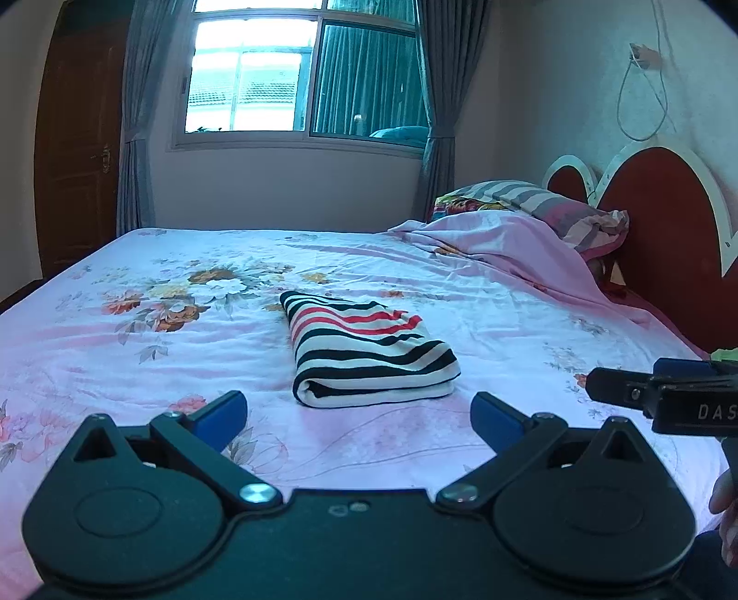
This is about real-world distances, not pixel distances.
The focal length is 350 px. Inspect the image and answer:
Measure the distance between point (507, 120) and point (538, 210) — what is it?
1236mm

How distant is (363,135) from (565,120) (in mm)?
1259

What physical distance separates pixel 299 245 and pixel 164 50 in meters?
1.67

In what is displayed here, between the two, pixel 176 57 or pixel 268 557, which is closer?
pixel 268 557

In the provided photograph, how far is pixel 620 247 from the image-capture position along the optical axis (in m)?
1.00

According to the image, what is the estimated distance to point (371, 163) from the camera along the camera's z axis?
193.9 cm

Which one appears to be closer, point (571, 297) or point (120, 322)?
point (120, 322)

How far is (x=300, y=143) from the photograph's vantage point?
182.9cm

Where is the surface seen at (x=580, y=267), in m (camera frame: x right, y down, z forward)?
(0.667, -0.147, 0.885)

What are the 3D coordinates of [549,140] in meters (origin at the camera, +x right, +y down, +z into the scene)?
(0.990, -0.921, 1.432)

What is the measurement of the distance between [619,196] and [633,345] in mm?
701

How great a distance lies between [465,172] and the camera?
200.2 centimetres

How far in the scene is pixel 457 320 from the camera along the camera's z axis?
0.67 m

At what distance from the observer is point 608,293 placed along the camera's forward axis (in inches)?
37.99

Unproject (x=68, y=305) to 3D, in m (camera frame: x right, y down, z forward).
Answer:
(-0.629, -0.023, 0.545)

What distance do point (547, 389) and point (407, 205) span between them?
1.79 m

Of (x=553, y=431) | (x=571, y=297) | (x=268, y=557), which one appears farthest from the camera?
(x=571, y=297)

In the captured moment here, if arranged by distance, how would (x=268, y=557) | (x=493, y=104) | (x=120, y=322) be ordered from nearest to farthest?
(x=268, y=557), (x=120, y=322), (x=493, y=104)

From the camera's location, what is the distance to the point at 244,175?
5.978 feet

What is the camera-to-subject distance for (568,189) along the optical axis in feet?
4.18

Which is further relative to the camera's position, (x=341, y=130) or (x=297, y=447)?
(x=341, y=130)

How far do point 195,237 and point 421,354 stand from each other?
102.8cm

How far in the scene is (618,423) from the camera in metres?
0.08
